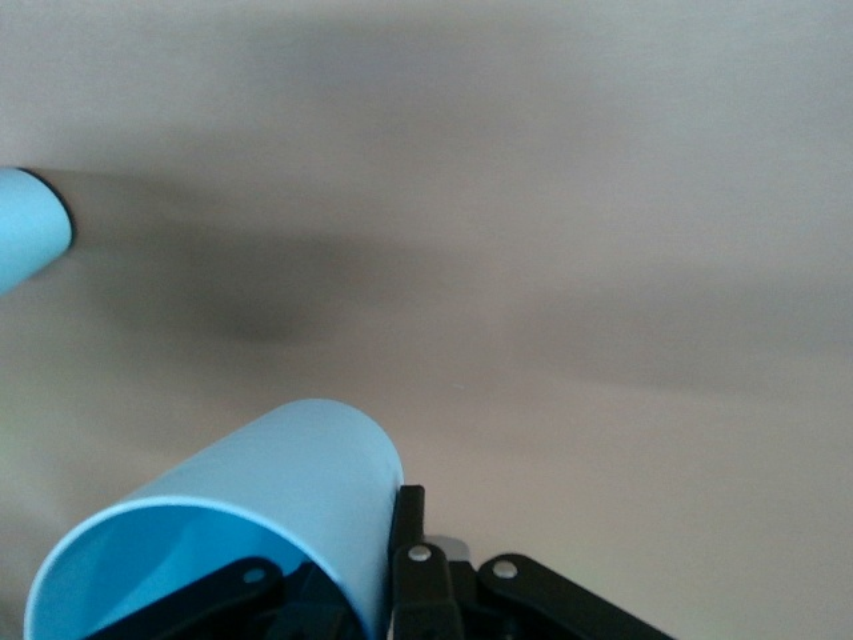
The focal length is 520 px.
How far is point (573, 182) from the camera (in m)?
0.254
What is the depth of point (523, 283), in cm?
28.8
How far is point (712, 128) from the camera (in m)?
0.230
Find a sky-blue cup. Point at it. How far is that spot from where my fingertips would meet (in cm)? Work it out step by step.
Where the fingertips would meet: at (395, 509), depth ≈ 16.4 cm
Sky-blue cup: at (300, 486), depth ≈ 11.9 cm
Ahead = object depth - fingertip depth = 11.9 - 16.4 = -4.5 cm
Right of the fingertips ≈ -1.9 cm
Down from the fingertips ≈ -2.2 cm
Straight-line distance = √(ahead² + right² + down²) = √((-4.5)² + (-1.9)² + (-2.2)²) = 5.4 cm
